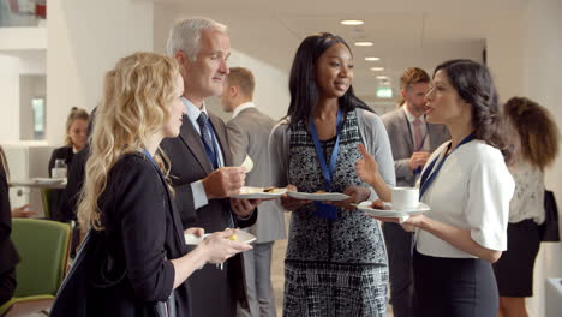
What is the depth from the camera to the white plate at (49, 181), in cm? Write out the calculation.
Opposite edges: (32, 180), (66, 180)
Real size parallel to the image plane ~ 28.7 cm
Size in pixels = 66 - 32 = 34 px
Focal length ~ 690 px
Distance = focal length * real size / size in pixels = 690 * 28.7 / 34 = 582.4 cm
